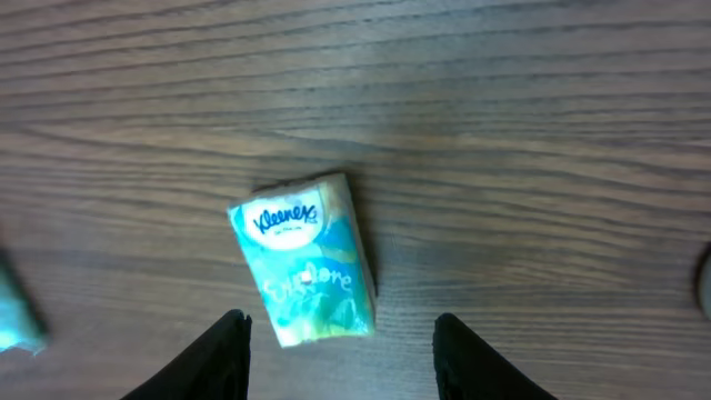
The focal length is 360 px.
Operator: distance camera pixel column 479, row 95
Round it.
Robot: 6 in, roughly.
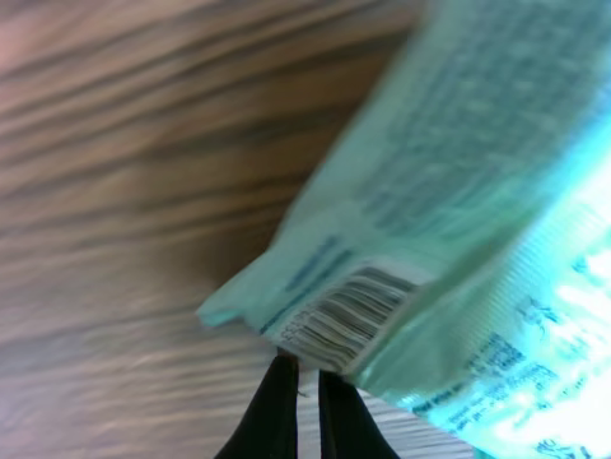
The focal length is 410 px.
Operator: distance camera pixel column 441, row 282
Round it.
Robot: 3 in, roughly.
